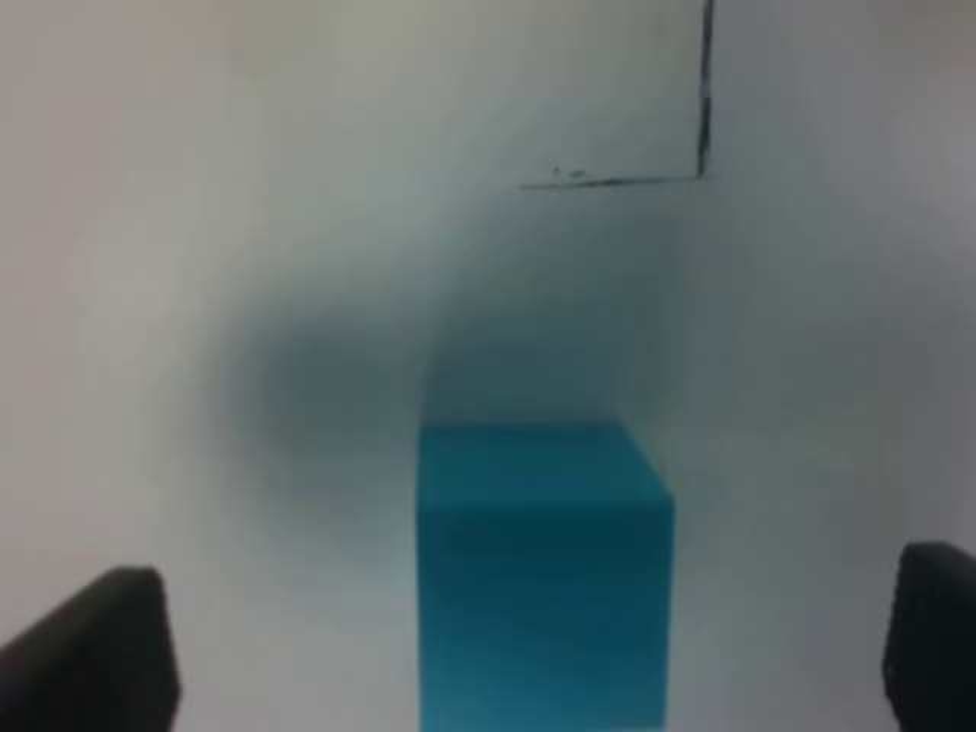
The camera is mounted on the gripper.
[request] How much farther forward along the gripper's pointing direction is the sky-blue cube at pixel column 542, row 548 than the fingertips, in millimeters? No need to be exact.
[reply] 19 mm.
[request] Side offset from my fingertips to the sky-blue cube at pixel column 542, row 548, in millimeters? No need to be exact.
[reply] Right 6 mm.
